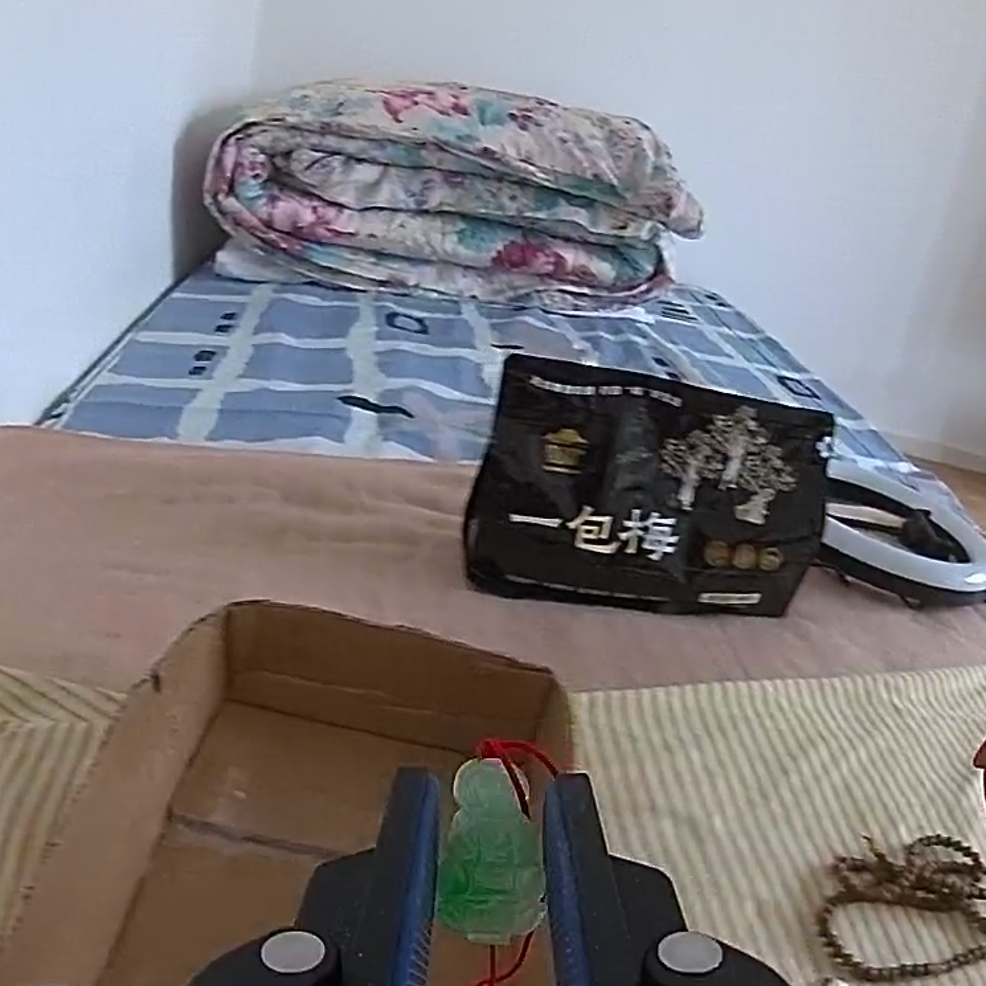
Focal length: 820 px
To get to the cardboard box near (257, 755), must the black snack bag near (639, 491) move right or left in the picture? Left.
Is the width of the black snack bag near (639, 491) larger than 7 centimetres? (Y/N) Y.
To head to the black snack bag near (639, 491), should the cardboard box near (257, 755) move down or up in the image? Up.
